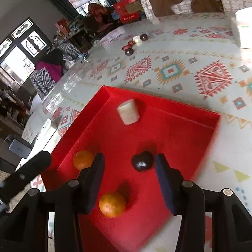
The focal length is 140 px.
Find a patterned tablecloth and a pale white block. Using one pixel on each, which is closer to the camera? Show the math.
Patterned tablecloth: at (200, 54), depth: about 25.0 cm
Pale white block: at (128, 111), depth: about 20.2 cm
Depths: 20.2 < 25.0
Closer: pale white block
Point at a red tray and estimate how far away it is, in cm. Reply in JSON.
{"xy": [153, 104], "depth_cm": 21.0}
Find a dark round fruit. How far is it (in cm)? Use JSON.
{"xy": [142, 160], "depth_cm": 15.9}
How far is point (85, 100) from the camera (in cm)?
35.9
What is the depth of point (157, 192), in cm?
14.7
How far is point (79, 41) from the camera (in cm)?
308.2
